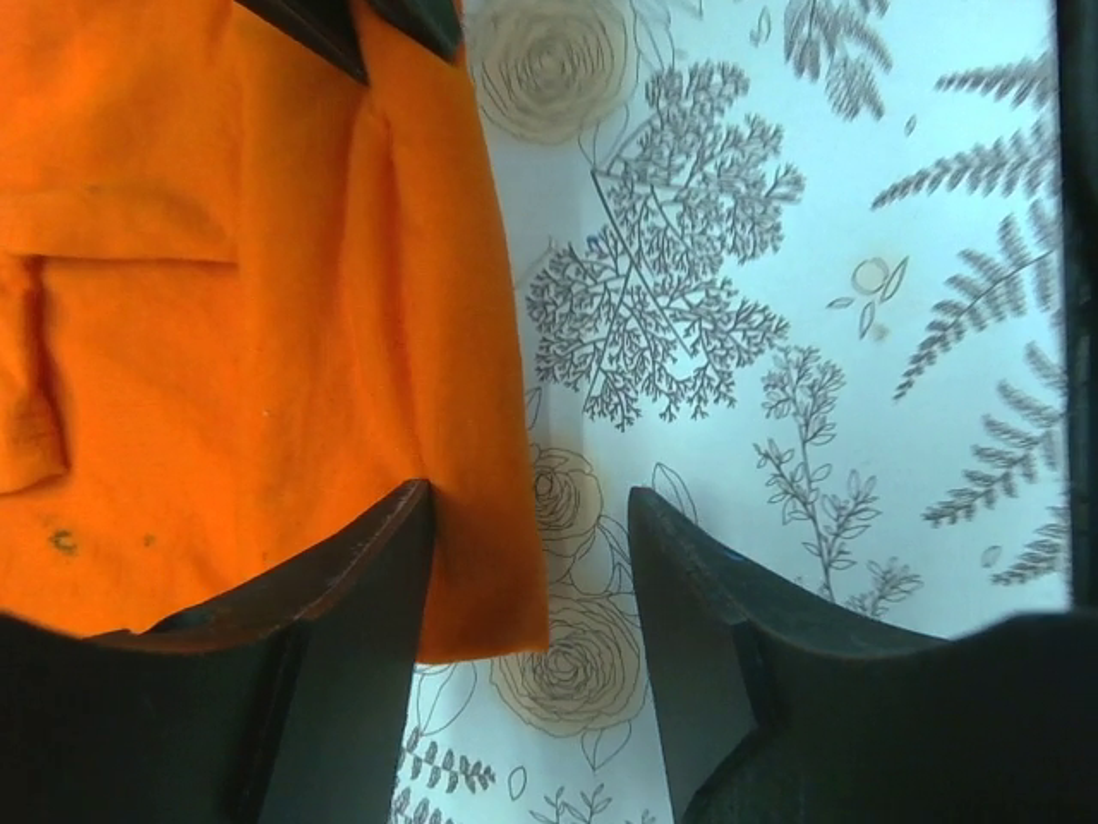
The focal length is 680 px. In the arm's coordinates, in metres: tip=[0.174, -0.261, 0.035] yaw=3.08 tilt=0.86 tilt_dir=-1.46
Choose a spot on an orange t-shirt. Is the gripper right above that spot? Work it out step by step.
Orange t-shirt: at (258, 304)
Going straight down, the gripper lands at: (529, 499)
Gap right in the image ≈ -0.060 m
Gap up in the image ≈ 0.043 m
Image right, in the arm's axes = (cos(yaw), sin(yaw)) = (cos(3.08), sin(3.08)) = (-0.998, 0.062)
Image up, in the arm's axes = (-sin(yaw), cos(yaw)) = (-0.062, -0.998)
Move = gap right * image right + gap up * image up = -0.060 * (-0.998, 0.062) + 0.043 * (-0.062, -0.998) = (0.057, -0.047) m
New position = tip + move = (0.174, -0.261) + (0.057, -0.047) = (0.231, -0.308) m
Length of the move = sqrt(0.057^2 + (-0.047)^2) = 0.074 m
Lined up (within 0.02 m)? 0.074 >= 0.02, so no
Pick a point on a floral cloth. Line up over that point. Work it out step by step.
Floral cloth: at (783, 213)
Going straight down, the gripper lands at: (529, 499)
Gap right in the image ≈ 0.055 m
Gap up in the image ≈ 0.066 m
Image right, in the arm's axes = (cos(yaw), sin(yaw)) = (cos(3.08), sin(3.08)) = (-0.998, 0.062)
Image up, in the arm's axes = (-sin(yaw), cos(yaw)) = (-0.062, -0.998)
Move = gap right * image right + gap up * image up = 0.055 * (-0.998, 0.062) + 0.066 * (-0.062, -0.998) = (-0.059, -0.062) m
New position = tip + move = (0.174, -0.261) + (-0.059, -0.062) = (0.115, -0.323) m
Length of the move = sqrt((-0.059)^2 + (-0.062)^2) = 0.086 m
Lined up to begin with (within 0.02 m)? 0.086 >= 0.02, so no
